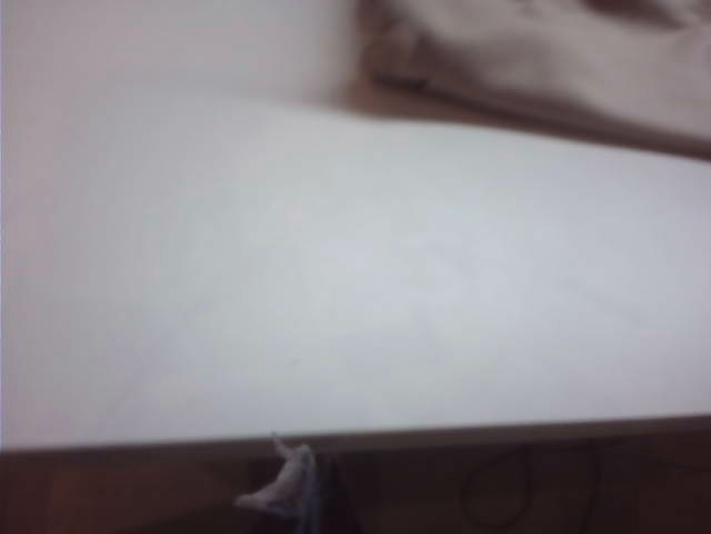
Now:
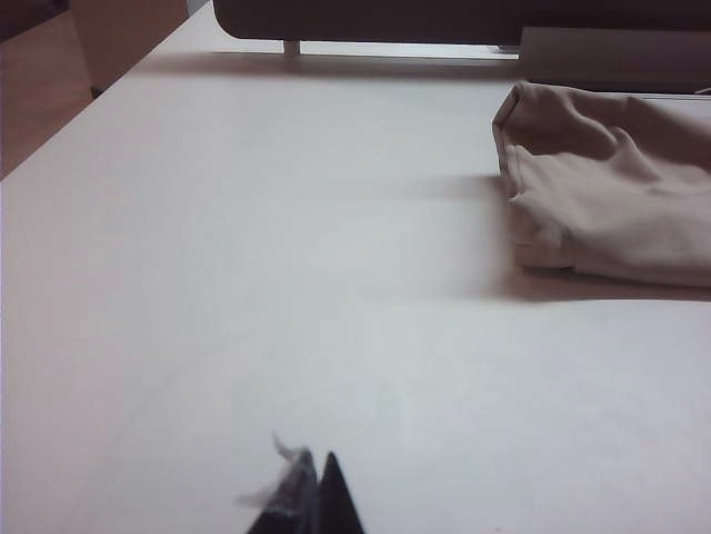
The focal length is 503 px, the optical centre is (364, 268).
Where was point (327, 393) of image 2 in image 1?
[95, 205]
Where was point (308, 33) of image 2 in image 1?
out of view
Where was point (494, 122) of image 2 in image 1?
out of view
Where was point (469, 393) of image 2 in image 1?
[283, 216]
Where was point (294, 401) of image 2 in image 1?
[47, 212]
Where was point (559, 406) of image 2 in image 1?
[381, 236]
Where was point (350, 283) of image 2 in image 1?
[147, 66]
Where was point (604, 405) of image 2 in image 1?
[428, 237]
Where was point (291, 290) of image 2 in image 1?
[58, 66]
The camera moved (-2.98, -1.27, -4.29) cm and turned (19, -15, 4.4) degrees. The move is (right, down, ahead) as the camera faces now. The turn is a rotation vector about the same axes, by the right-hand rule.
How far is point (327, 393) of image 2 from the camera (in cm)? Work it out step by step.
In image 1: (95, 205)
Lens distortion: small
With the camera's turn undone = (95, 205) rotated by (-19, 15, -4.4) degrees = (247, 387)
Disparity in x = 247 − 327 = -80 px
Pixels from centre = 247 − 364 = -117 px
Depth = (focal length × move right − pixels from centre × move ahead) ÷ disparity = (503 × (-2.98) − (-117) × (-4.29)) ÷ (-80) = (-1498.94 − 501.93) ÷ (-80) = -2000.87 ÷ (-80) = 25.0 cm
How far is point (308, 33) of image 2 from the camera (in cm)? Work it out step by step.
In image 1: out of view, so can't triangulate
Estimated depth ≈ 71.1 cm
